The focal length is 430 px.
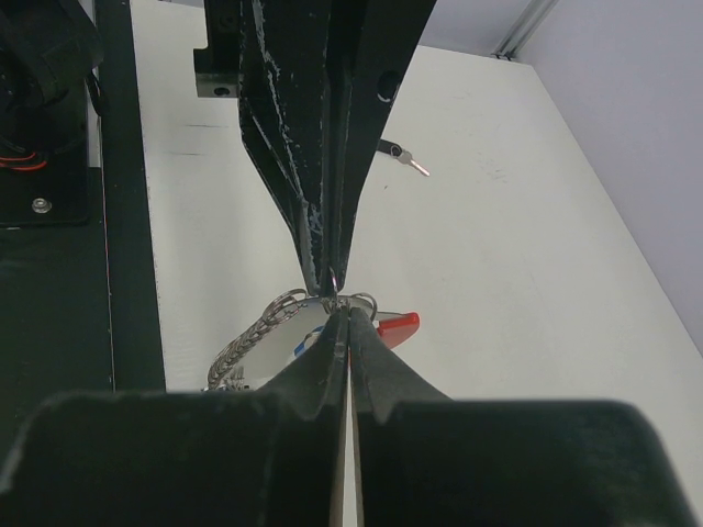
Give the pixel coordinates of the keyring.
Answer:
(354,300)

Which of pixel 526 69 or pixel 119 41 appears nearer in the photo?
pixel 119 41

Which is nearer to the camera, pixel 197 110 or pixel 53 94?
pixel 53 94

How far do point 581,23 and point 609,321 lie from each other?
1.695ft

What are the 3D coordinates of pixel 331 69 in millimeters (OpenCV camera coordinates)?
(-7, -61, 130)

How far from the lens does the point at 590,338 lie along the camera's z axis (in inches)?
21.46

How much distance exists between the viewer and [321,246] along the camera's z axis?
0.16 m

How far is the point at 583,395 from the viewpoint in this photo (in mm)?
499

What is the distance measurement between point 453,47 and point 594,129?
1.027ft

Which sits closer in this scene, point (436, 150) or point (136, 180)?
point (136, 180)

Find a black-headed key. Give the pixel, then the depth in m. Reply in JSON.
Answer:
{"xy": [401, 154], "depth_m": 0.571}

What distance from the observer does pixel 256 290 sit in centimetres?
41.0

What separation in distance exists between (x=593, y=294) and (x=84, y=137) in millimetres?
634

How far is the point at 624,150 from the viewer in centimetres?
68.3

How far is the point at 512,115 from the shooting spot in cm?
71.7

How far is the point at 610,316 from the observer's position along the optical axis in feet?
1.90

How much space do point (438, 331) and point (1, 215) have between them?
415mm

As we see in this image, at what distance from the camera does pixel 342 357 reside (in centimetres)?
10.1

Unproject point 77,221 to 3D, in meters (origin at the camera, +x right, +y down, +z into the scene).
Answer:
(-0.240, -0.042, 0.370)
